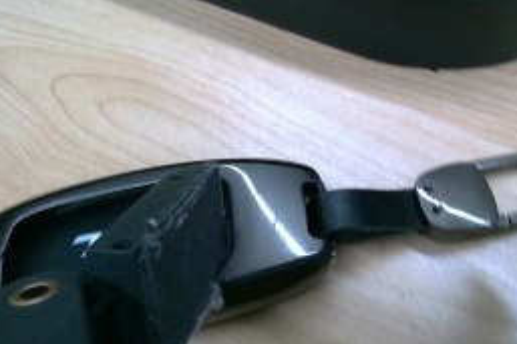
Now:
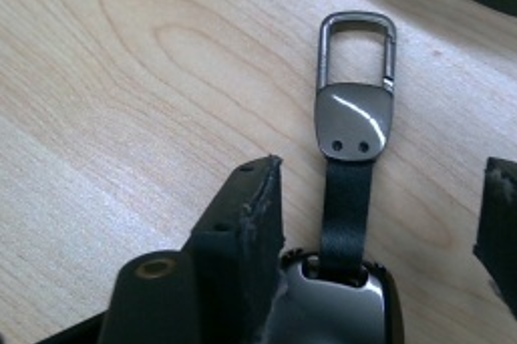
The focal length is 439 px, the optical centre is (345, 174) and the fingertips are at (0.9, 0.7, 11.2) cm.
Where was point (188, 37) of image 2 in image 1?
[129, 105]
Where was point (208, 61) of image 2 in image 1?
[146, 122]
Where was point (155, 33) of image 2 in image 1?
[100, 105]
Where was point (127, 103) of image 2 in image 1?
[66, 161]
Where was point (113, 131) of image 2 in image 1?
[48, 186]
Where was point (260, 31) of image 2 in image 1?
[195, 96]
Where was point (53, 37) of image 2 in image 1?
[2, 116]
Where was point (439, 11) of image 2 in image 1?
[346, 69]
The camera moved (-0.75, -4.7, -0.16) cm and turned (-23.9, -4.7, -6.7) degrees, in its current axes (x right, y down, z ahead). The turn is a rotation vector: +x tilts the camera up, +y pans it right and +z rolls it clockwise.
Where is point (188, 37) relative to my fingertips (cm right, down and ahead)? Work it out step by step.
In image 1: (129, 105)
Lens distortion: small
With the camera's turn undone = (129, 105) rotated by (23.9, 4.7, 6.7) degrees = (160, -130)
Parallax in y = -130 - 37 = -167 px
Pixels from centre = -130 - 174 = -304 px
Depth = (focal length * move down - pixels from centre * move ahead) / parallax = (439 * (-4.7) - (-304) * (-0.16)) / (-167) = (-2063.3 - 48.64) / (-167) = -2111.94 / (-167) = 12.6 cm
Right of the camera = (x - centre x) * depth / focal length = (188 - 345) * 12.6 / 439 = -4.5 cm
Down from the camera = (y - centre y) * depth / focal length = (37 - 174) * 12.6 / 439 = -3.9 cm
From the fingertips = (right, down, depth) - fingertips = (-4.5, -3.9, 12.6) - (0.9, 0.7, 11.2) = (-5.4, -4.6, 1.4) cm
Would closing now pinch that exact spot? no
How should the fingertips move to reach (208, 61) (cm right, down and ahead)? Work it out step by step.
In image 1: (146, 122)
Lens distortion: small
With the camera's turn undone = (146, 122) rotated by (23.9, 4.7, 6.7) degrees = (180, -106)
Parallax in y = -106 - 61 = -167 px
Pixels from centre = -106 - 174 = -280 px
Depth = (focal length * move down - pixels from centre * move ahead) / parallax = (439 * (-4.7) - (-280) * (-0.16)) / (-167) = (-2063.3 - 44.8) / (-167) = -2108.1 / (-167) = 12.6 cm
Right of the camera = (x - centre x) * depth / focal length = (208 - 345) * 12.6 / 439 = -3.9 cm
Down from the camera = (y - centre y) * depth / focal length = (61 - 174) * 12.6 / 439 = -3.2 cm
From the fingertips = (right, down, depth) - fingertips = (-3.9, -3.2, 12.6) - (0.9, 0.7, 11.2) = (-4.8, -3.9, 1.4) cm
Would closing now pinch that exact spot? no
